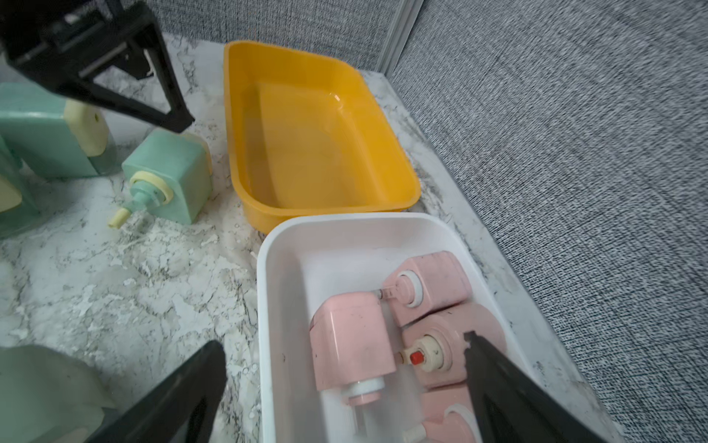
Distance, please: fingertips to the white box at (x=264, y=306).
A) 0.127 meters B) 0.078 meters C) 0.030 meters D) 0.048 meters
-> A
